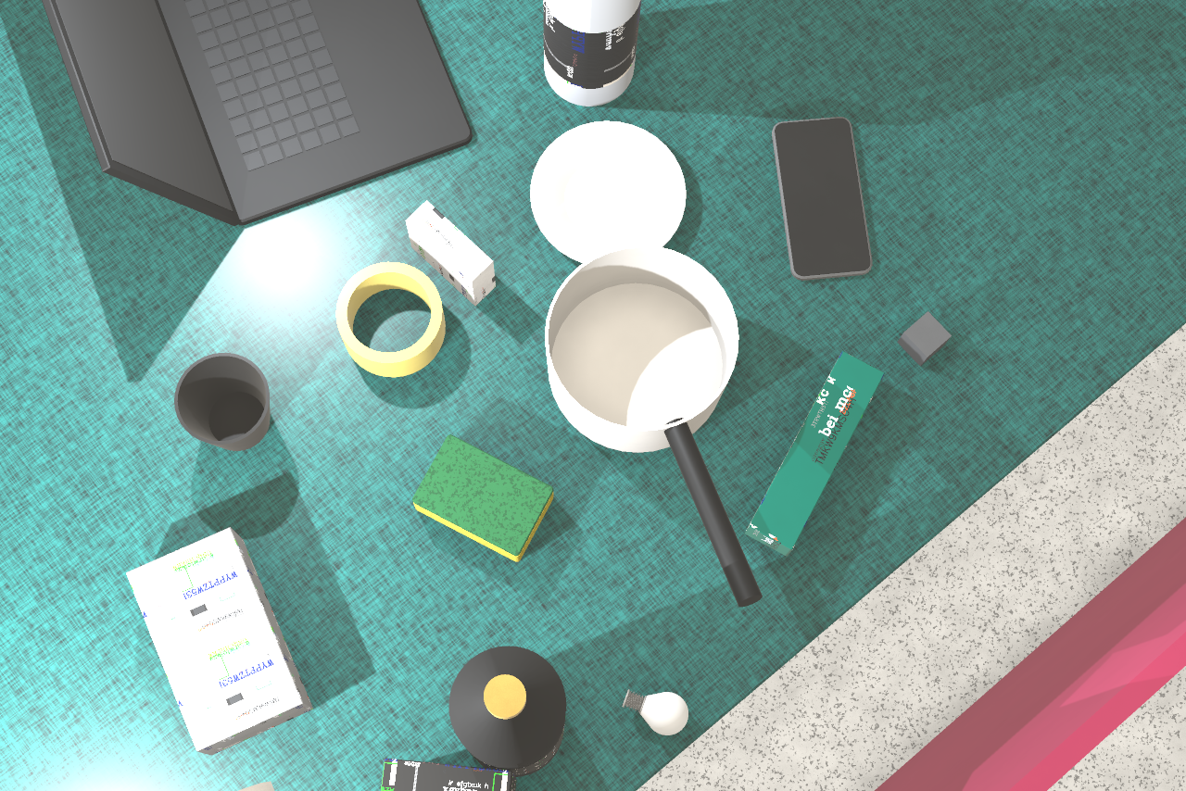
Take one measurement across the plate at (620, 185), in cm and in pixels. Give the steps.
Real span ≈ 14.6 cm
Opposite edges: (531, 203), (682, 173)
Apparent span = √((682 − 531)² + (203 − 173)²) = 154 px
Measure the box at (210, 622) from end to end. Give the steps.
Real span ≈ 17.0 cm
Opposite edges: (180, 549), (256, 733)
Apparent span = √((256 − 180)² + (733 − 549)²) = 199 px
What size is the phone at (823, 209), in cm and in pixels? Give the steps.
Real span ≈ 15.9 cm
Opposite edges: (811, 119), (833, 277)
Apparent span = √((833 − 811)² + (277 − 119)²) = 160 px
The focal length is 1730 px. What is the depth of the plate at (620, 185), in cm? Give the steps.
Distance = focal length × real span ÷ apparent span = 1730 × 14.6 ÷ 154 = 164.0 cm
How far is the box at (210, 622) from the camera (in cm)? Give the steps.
Distance = focal length × real span ÷ apparent span = 1730 × 17.0 ÷ 199 = 147.8 cm
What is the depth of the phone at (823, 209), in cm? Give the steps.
Distance = focal length × real span ÷ apparent span = 1730 × 15.9 ÷ 160 = 171.9 cm
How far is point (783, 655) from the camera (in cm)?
154.0
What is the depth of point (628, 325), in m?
1.610
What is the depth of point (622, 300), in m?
1.616
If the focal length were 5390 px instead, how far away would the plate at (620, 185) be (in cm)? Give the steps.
Distance = focal length × real span ÷ apparent span = 5390 × 14.6 ÷ 154 = 511.0 cm
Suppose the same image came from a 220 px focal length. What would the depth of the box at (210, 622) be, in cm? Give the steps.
Distance = focal length × real span ÷ apparent span = 220 × 17.0 ÷ 199 = 18.8 cm
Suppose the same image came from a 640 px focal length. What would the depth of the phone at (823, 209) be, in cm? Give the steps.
Distance = focal length × real span ÷ apparent span = 640 × 15.9 ÷ 160 = 63.6 cm
